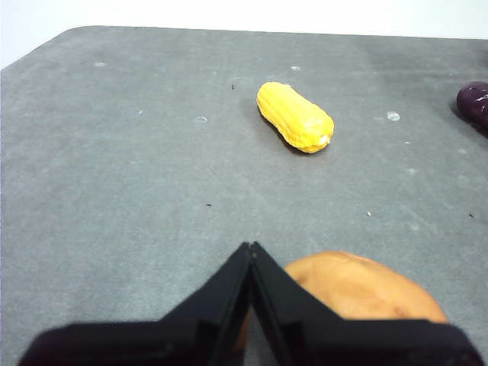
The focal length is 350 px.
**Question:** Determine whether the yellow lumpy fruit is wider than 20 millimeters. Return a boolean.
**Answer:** True

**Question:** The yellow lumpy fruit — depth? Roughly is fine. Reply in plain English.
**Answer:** The yellow lumpy fruit appears at a camera distance of 341 millimeters.

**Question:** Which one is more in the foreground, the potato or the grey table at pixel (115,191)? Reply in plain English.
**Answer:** Out of the potato and the grey table, closest to the camera is the potato.

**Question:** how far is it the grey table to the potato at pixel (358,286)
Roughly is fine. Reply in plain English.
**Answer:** The grey table and the potato sit about 229 millimeters from each other.

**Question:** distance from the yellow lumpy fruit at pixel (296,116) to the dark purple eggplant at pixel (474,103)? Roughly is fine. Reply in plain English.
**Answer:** The distance separating the yellow lumpy fruit and the dark purple eggplant is roughly 218 millimeters.

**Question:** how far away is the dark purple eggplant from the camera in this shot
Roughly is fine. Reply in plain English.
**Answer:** The z-distance from the camera to the dark purple eggplant is 396 millimeters.

